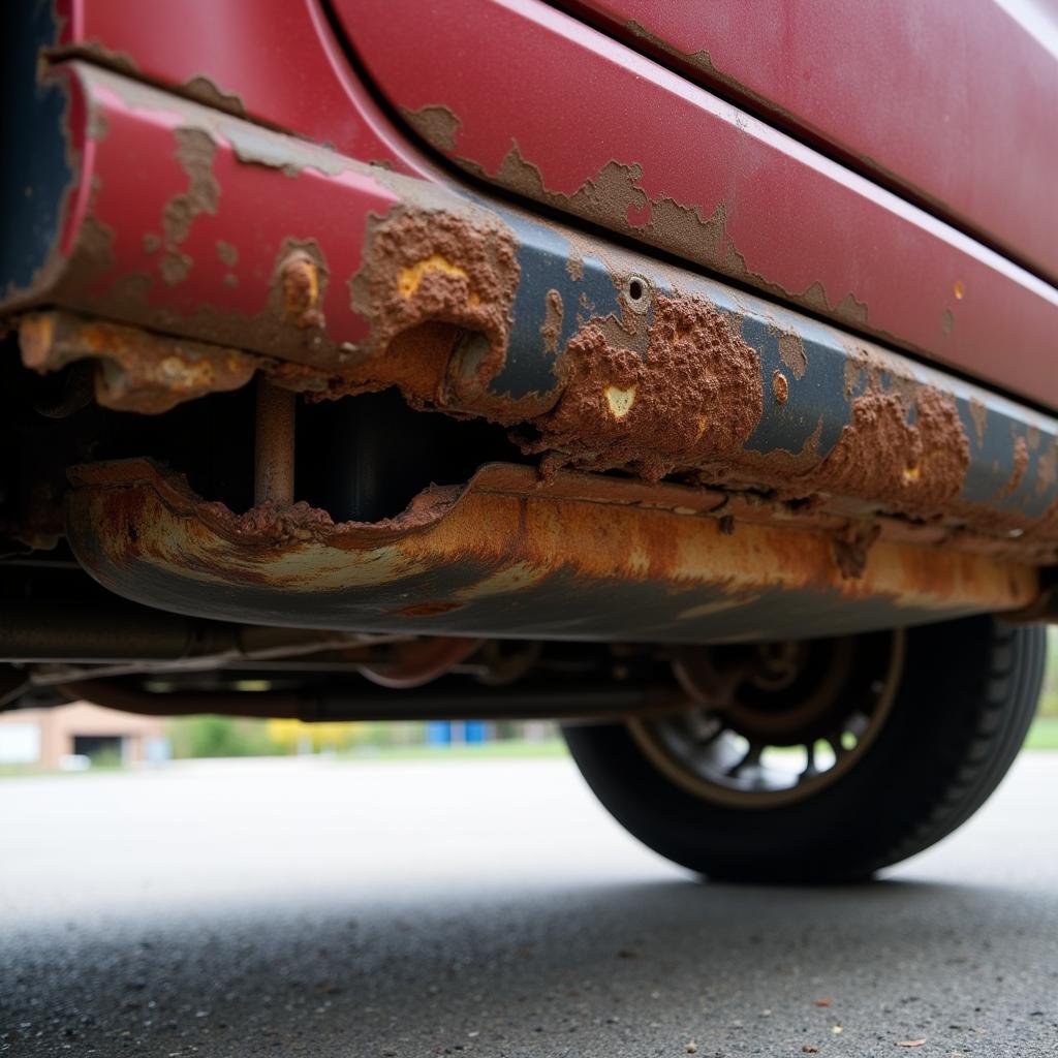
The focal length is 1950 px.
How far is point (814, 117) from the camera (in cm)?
150.3
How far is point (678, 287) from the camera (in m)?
1.368
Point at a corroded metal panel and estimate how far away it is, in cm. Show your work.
Location: (515, 565)
Edge pixels: (70, 535), (1032, 587)
Size in the image = sqrt((1032 - 70)^2 + (587 - 535)^2) = 963 px
Actual size: about 73.7 cm
Depth = focal length * actual size / size in the image = 1950 * 73.7 / 963 = 149.2 cm
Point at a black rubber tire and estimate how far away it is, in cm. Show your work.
Location: (873, 795)
Edge pixels: (645, 841), (1038, 697)
Size in the image = sqrt((1038 - 645)^2 + (841 - 697)^2) = 419 px
Actual size: about 54.6 cm
Depth = focal length * actual size / size in the image = 1950 * 54.6 / 419 = 254.1 cm
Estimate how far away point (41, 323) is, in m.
1.115
